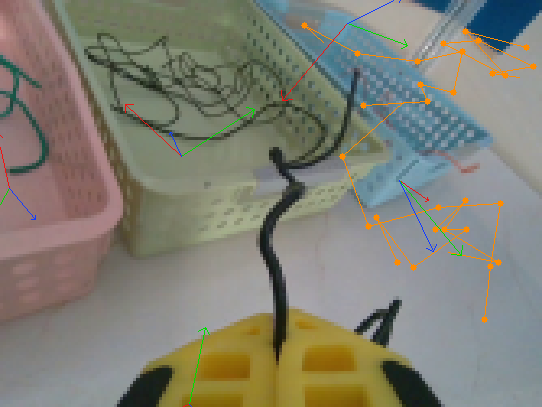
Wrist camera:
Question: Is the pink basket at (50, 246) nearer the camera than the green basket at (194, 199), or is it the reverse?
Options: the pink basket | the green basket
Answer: the pink basket

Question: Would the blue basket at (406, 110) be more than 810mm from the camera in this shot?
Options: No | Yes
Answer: No

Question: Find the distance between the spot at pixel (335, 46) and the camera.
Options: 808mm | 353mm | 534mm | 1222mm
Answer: 534mm

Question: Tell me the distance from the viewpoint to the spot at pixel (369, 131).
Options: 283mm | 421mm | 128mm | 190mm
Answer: 283mm

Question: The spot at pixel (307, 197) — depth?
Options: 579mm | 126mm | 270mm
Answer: 270mm

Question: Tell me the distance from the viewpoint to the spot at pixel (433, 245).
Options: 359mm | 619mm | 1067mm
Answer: 359mm

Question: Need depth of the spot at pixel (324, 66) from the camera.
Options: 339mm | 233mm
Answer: 339mm

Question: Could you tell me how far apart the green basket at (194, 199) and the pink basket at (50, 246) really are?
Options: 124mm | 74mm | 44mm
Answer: 74mm

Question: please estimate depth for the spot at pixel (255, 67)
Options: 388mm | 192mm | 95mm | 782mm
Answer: 388mm

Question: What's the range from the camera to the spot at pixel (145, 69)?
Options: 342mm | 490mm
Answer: 342mm

